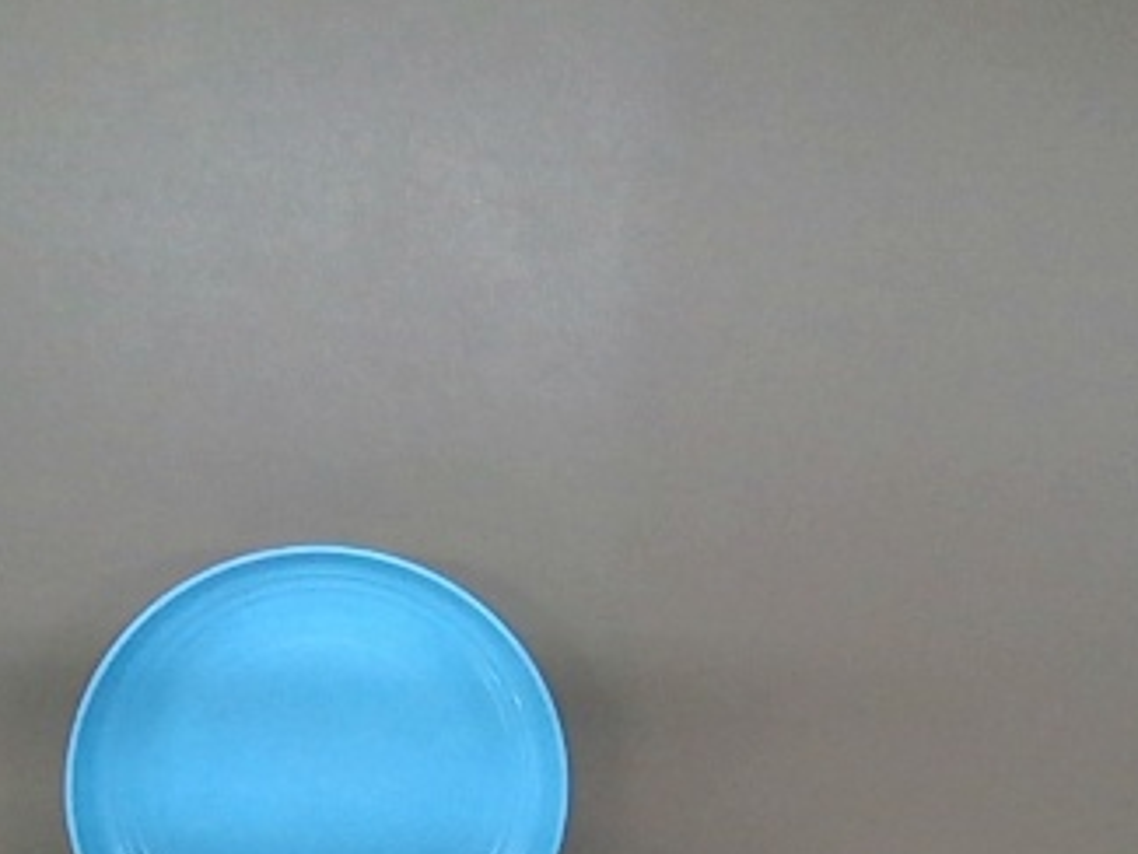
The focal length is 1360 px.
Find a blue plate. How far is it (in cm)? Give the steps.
Pixel: (316, 785)
Endpoints: (68, 787), (565, 787)
Span in the image = 565 − 68 = 497 px
Real span ≈ 19.7 cm
Depth = focal length × real span ÷ span in the image = 1360 × 19.7 ÷ 497 = 53.9 cm
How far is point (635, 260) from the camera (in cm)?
54.4
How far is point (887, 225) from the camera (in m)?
0.552
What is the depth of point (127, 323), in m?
0.529
